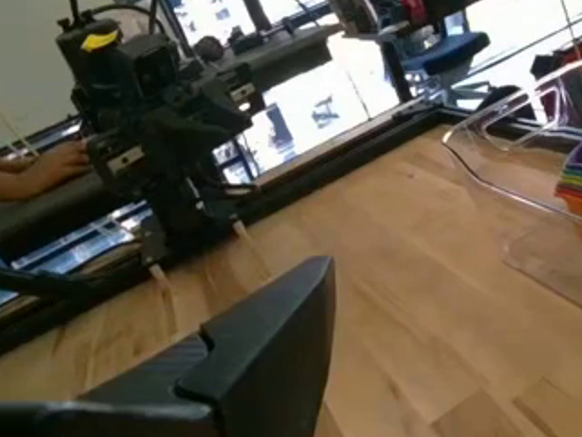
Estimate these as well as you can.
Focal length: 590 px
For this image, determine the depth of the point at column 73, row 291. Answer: about 76.1 centimetres
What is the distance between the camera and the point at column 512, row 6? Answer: about 322.4 centimetres
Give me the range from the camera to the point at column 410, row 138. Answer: about 80.2 centimetres
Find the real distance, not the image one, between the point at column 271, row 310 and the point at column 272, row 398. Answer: about 1.2 centimetres
